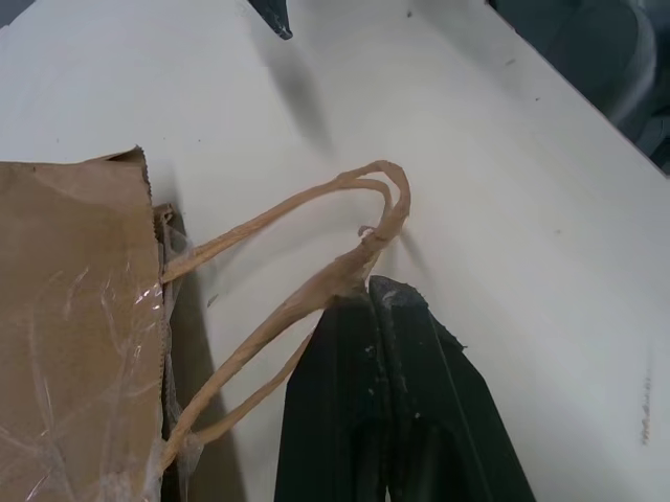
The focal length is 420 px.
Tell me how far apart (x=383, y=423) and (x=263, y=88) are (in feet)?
0.702

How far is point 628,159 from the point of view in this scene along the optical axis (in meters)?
0.136

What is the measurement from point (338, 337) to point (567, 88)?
141 mm

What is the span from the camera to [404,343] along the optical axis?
0.070m

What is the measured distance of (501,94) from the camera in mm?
165

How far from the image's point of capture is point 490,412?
63mm

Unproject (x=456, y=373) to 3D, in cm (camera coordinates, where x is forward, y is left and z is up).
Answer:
(6.7, -2.0, -2.0)

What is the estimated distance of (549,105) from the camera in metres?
0.155

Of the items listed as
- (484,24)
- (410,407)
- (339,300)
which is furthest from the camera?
(484,24)

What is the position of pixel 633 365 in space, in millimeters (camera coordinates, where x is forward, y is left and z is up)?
(113, -81, -31)

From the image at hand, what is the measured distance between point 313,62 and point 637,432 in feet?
0.685

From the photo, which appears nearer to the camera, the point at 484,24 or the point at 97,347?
the point at 97,347

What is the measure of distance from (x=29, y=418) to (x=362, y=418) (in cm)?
10.0

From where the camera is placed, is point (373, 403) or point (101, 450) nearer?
point (373, 403)

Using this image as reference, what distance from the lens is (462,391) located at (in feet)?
0.212

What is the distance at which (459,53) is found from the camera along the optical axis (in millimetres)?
183

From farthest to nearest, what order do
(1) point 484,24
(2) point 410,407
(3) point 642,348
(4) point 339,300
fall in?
(1) point 484,24 → (3) point 642,348 → (4) point 339,300 → (2) point 410,407

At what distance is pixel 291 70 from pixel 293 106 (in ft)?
0.090

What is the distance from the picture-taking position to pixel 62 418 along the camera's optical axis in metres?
0.107

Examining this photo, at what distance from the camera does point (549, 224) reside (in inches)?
5.38

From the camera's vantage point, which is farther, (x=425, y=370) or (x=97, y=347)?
(x=97, y=347)

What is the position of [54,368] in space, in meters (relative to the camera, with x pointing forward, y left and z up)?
(0.117, 0.079, -0.033)

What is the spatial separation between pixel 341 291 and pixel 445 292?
0.061 metres
